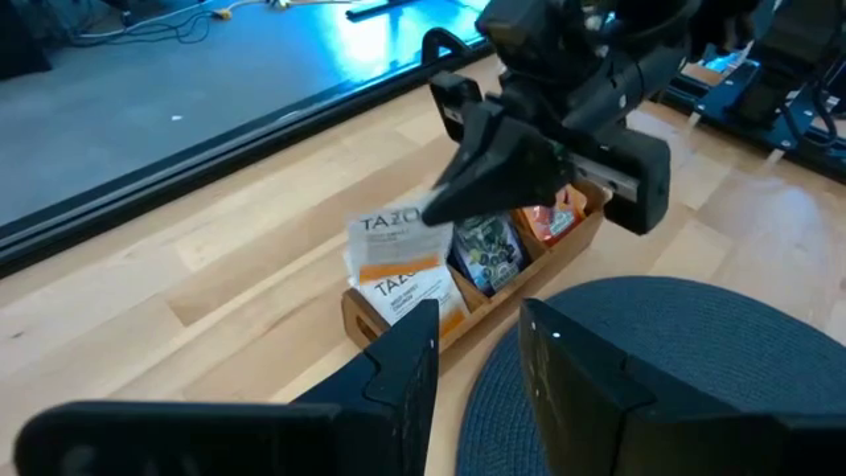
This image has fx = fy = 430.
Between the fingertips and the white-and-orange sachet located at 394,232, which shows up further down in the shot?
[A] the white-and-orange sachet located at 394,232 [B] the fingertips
B
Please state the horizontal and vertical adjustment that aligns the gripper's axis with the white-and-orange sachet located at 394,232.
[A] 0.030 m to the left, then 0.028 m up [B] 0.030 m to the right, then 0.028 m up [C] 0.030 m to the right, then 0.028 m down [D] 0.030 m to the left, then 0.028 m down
D
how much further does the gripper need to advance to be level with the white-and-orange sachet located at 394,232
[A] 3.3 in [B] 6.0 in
B
